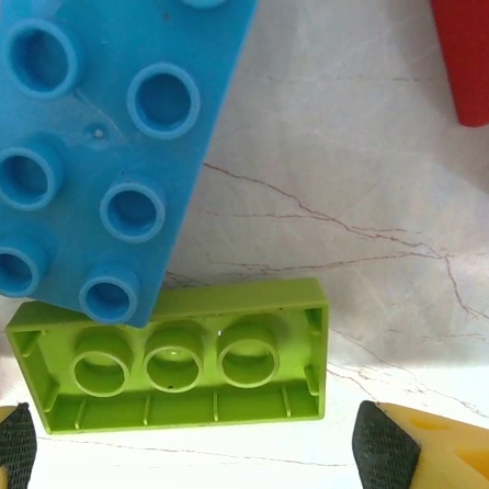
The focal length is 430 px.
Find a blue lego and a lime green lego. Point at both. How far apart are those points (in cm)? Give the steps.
Blue lego: at (110, 88), depth ≈ 5.8 cm
Lime green lego: at (225, 353), depth ≈ 9.1 cm
Gap across the image ≈ 4.7 cm
Depth gap = 9.1 - 5.8 = 3.3 cm
Distance = sqrt(gap across the image^2 + depth gap^2) = sqrt(4.7^2 + 3.3^2) = 5.7 cm
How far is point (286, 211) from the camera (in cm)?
8.7
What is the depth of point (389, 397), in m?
0.110
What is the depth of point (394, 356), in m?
0.104
